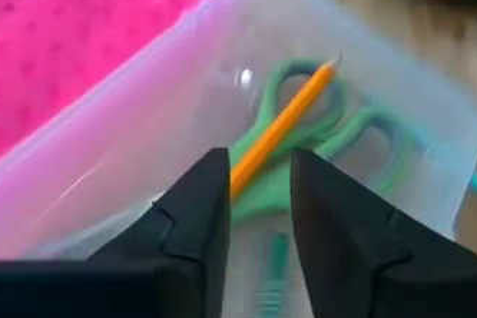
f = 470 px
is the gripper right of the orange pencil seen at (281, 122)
No.

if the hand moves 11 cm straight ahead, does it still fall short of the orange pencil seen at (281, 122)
No.

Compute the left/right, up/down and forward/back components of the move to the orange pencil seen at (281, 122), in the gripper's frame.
1.4 cm right, then 2.3 cm down, then 8.3 cm forward.

